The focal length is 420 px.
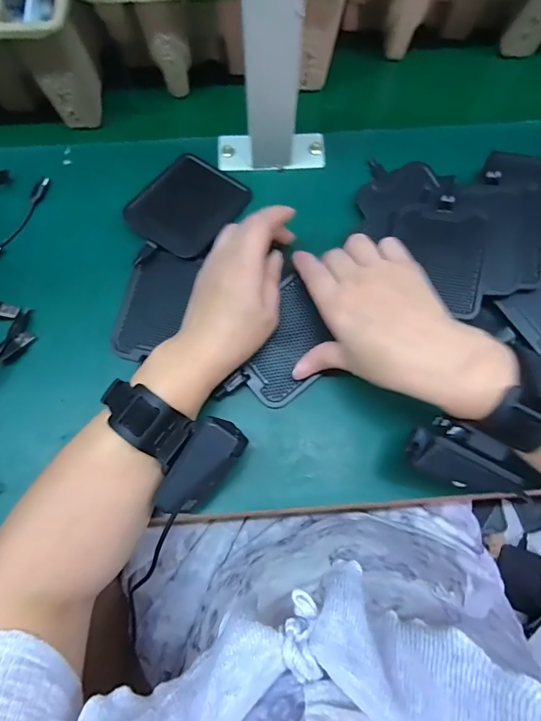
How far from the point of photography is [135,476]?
28.3 centimetres

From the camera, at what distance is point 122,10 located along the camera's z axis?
13.81 inches

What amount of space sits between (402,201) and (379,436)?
207mm

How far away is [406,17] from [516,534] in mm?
767

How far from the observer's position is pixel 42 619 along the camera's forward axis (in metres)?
0.253

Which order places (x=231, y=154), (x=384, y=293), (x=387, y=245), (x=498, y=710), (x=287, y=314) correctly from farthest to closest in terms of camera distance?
(x=231, y=154) → (x=287, y=314) → (x=387, y=245) → (x=384, y=293) → (x=498, y=710)

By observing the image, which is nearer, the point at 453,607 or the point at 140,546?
the point at 453,607

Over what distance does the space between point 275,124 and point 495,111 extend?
32.7cm

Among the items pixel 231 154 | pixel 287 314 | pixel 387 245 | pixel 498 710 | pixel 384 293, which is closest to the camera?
pixel 498 710

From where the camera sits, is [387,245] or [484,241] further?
[484,241]

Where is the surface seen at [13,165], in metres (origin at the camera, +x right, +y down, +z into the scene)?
(-0.243, -0.184, 0.397)

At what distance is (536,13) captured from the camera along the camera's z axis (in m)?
0.404

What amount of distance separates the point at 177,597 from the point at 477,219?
0.449 meters

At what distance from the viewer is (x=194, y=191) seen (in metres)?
0.385

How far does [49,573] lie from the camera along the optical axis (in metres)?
0.255

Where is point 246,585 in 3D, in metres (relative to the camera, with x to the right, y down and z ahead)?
(-0.022, 0.202, 0.377)

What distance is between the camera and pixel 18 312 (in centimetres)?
35.9

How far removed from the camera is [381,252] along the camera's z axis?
29.7cm

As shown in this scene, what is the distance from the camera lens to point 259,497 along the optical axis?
1.083ft

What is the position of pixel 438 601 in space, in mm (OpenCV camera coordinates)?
(132, 190, 331)

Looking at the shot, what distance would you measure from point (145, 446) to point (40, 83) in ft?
1.093

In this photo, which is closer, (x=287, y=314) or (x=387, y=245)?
(x=387, y=245)

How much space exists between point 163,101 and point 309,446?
0.378m
